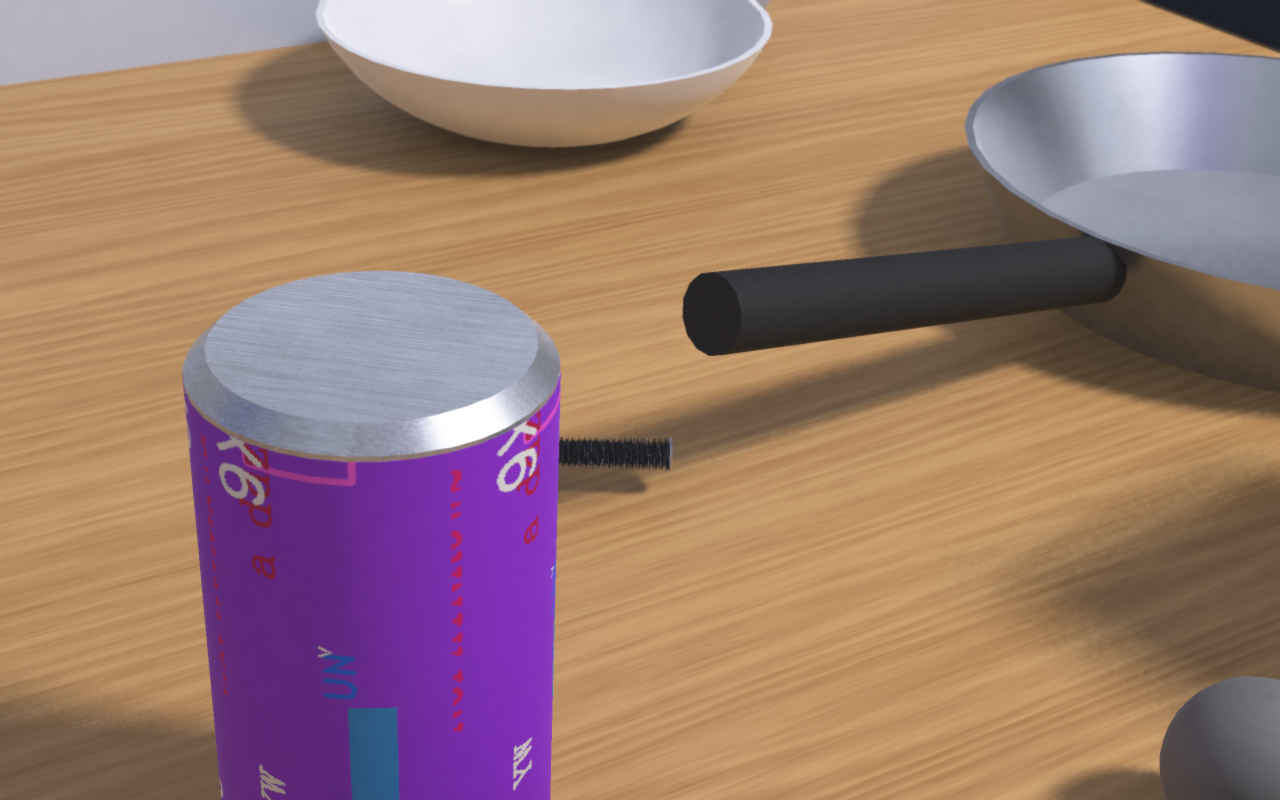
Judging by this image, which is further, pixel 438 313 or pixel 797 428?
pixel 797 428

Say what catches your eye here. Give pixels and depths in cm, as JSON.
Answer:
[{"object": "bowl", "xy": [547, 59], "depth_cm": 81.6}]

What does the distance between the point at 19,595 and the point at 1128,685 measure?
0.276 metres

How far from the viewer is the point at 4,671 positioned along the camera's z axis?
42.2 centimetres

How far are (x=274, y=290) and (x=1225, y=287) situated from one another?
12.81 inches

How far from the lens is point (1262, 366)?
22.28 inches

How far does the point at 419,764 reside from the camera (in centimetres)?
32.1

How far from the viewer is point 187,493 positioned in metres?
0.493

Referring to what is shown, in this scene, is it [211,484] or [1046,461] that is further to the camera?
[1046,461]

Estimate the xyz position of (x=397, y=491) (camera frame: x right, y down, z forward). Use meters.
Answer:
(-0.040, 0.015, 0.292)

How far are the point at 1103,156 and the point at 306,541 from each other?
0.505 m

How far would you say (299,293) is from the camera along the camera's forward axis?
32.9cm

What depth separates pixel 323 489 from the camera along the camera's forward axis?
0.954 ft

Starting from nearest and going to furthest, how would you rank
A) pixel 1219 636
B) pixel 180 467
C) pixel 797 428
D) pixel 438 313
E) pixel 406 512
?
pixel 406 512
pixel 438 313
pixel 1219 636
pixel 180 467
pixel 797 428

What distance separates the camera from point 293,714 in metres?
0.316

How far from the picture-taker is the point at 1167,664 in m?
0.445

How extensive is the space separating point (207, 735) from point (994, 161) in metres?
0.381

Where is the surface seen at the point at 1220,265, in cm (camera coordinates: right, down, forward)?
(21.1, -4.9, 65.0)
